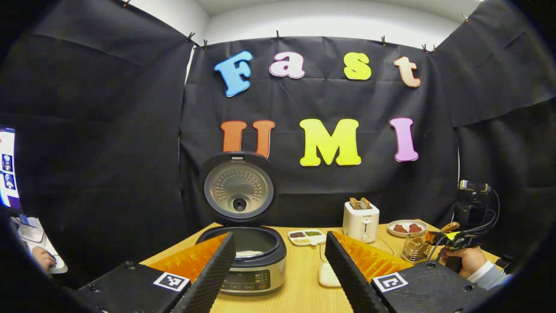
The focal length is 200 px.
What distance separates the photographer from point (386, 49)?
961 millimetres

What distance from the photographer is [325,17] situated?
50.37 inches

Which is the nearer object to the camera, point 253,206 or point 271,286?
point 271,286

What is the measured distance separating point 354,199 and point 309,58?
3.143 feet

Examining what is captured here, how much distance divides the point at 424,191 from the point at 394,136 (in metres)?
0.401

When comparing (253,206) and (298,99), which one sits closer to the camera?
(253,206)

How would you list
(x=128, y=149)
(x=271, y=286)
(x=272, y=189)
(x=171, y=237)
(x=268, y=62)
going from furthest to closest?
(x=268, y=62)
(x=171, y=237)
(x=128, y=149)
(x=272, y=189)
(x=271, y=286)

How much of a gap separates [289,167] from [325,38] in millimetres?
990

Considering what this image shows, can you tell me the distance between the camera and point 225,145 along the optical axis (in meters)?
1.064

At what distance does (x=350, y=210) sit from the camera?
0.696m

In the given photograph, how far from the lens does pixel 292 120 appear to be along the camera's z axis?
104.4 centimetres

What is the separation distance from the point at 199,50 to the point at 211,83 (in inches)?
14.84

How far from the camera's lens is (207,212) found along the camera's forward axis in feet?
1.681

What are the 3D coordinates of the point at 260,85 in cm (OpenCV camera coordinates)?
(-11.1, -48.3, 108.1)

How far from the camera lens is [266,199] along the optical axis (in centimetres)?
52.9

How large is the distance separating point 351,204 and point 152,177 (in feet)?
3.228

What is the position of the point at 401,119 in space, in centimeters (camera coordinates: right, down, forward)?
(71.4, -24.4, 93.4)

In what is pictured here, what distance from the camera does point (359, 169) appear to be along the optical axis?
3.214 ft

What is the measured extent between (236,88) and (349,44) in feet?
2.670

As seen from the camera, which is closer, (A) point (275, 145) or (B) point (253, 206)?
(B) point (253, 206)

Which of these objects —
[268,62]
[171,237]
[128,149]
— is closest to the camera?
[128,149]

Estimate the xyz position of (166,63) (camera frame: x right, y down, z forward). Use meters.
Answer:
(-0.682, -0.626, 0.882)

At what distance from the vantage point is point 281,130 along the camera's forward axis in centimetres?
104.5
